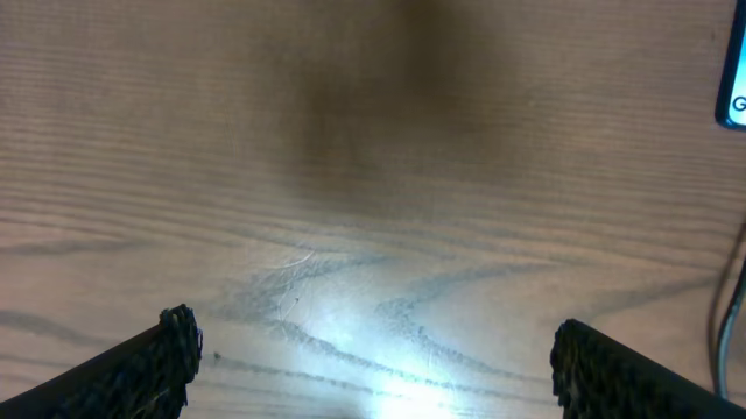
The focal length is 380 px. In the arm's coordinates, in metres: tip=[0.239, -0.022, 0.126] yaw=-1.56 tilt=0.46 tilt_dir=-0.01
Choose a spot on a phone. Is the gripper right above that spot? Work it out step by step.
Phone: pixel (726, 112)
Where the gripper would land: (370, 264)
Gap right in the image ~ 0.211 m
Gap up in the image ~ 0.096 m
Image right, in the arm's axes = (cos(yaw), sin(yaw)) = (cos(-1.56), sin(-1.56)) = (0.011, -1.000)
Image up, in the arm's axes = (-sin(yaw), cos(yaw)) = (1.000, 0.011)
Move = gap right * image right + gap up * image up = 0.211 * (0.011, -1.000) + 0.096 * (1.000, 0.011) = (0.098, -0.210) m
Goal = tip + move = (0.239, -0.022) + (0.098, -0.210) = (0.337, -0.232) m
Distance to move = sqrt(0.098**2 + (-0.210)**2) = 0.232 m
Lined up (within 0.02 m)? 0.232 >= 0.02, so no
